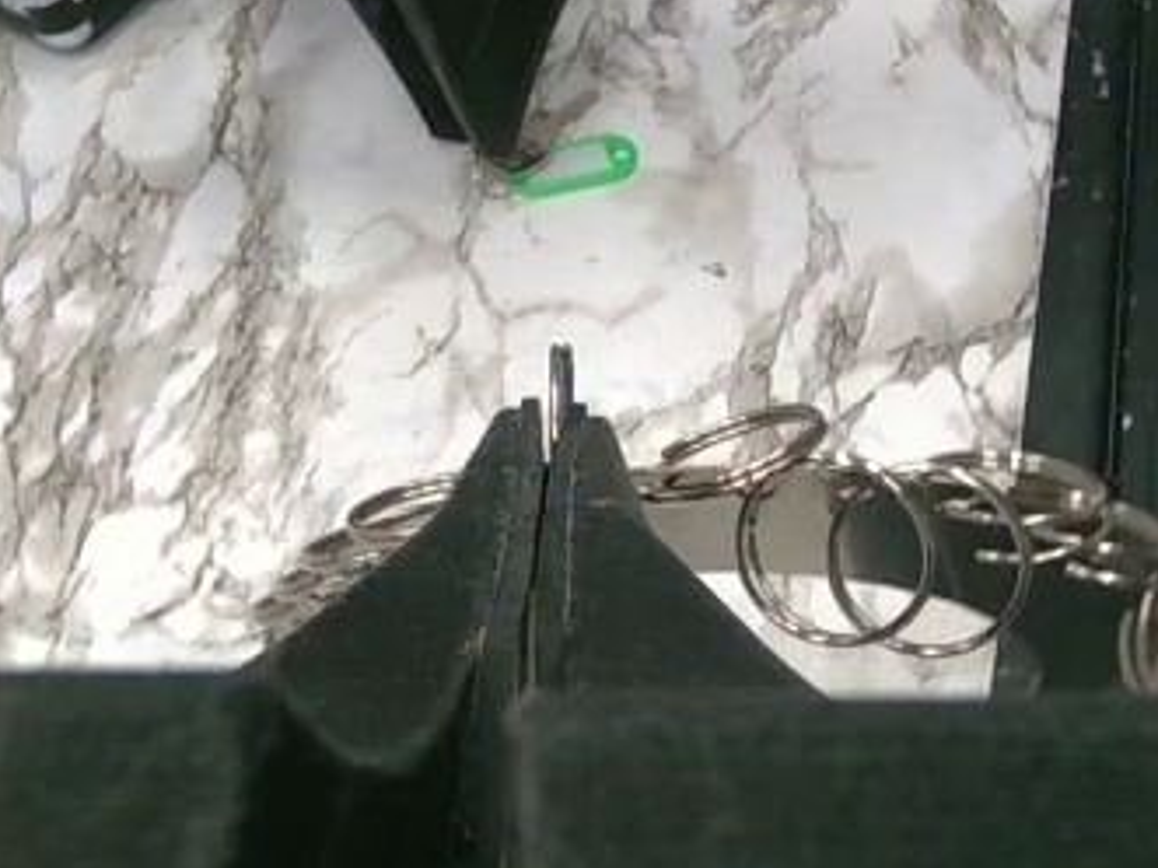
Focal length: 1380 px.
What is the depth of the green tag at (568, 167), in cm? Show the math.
Real span ≈ 4.8 cm
Edge pixels: (511, 180), (637, 152)
Span in the image = √((637 − 511)² + (180 − 152)²) = 129 px
Distance = focal length × real span / span in the image = 1380 × 4.8 / 129 = 51.3 cm
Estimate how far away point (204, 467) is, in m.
0.436
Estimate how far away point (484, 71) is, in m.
0.468
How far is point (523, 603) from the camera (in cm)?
9.4
